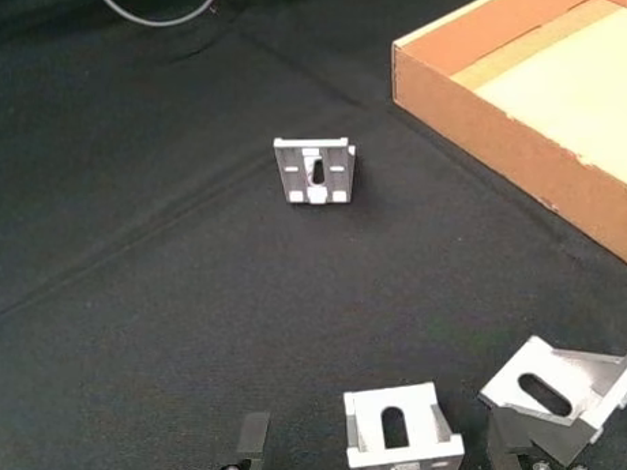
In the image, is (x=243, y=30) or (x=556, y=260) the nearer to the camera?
(x=556, y=260)

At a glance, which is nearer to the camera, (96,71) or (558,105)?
(558,105)

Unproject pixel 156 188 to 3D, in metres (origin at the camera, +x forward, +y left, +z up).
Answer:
(0.306, 0.088, 0.026)

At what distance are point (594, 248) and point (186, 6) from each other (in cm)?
35.5

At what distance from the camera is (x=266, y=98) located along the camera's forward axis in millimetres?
348

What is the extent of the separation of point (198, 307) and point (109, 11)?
0.304m

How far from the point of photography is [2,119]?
363mm

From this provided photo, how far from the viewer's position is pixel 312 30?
39.5 centimetres

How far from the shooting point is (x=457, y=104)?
282 mm

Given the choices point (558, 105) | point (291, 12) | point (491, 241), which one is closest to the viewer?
point (491, 241)

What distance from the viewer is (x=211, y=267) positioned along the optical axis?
266mm

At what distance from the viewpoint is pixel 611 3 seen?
1.250ft

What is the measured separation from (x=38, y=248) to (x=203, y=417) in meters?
0.138

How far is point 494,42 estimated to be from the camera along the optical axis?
349 millimetres

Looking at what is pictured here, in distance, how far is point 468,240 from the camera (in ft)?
0.850

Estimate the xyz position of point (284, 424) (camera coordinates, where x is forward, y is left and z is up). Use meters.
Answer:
(0.212, 0.012, -0.075)

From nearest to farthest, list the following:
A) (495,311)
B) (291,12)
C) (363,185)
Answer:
1. (495,311)
2. (363,185)
3. (291,12)

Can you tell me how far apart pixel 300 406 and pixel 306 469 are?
0.081 feet

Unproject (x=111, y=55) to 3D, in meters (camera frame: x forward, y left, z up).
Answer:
(0.399, 0.147, 0.131)

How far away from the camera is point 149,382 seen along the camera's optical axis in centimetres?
23.0

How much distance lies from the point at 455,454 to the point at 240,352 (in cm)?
10.8

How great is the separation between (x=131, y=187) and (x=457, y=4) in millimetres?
274

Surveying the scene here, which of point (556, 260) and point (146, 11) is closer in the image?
point (556, 260)
